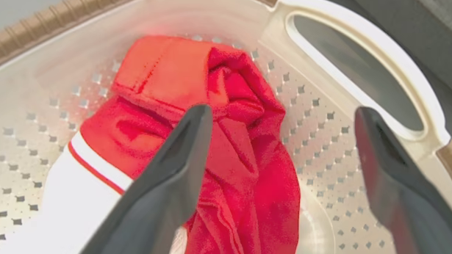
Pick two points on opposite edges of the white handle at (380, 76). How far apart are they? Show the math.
True size ≈ 10.6 cm
Endpoints: (277, 0), (444, 124)
Apparent size = √((444 - 277)² + (124 - 0)²) = 208 px
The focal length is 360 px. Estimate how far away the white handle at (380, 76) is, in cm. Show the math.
Depth = focal length × true size / apparent size = 360 × 10.6 / 208 = 18.3 cm
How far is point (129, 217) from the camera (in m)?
0.068
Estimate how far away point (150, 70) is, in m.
0.191
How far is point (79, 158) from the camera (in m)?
0.215
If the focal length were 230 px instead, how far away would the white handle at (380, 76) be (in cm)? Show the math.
Depth = focal length × true size / apparent size = 230 × 10.6 / 208 = 11.7 cm
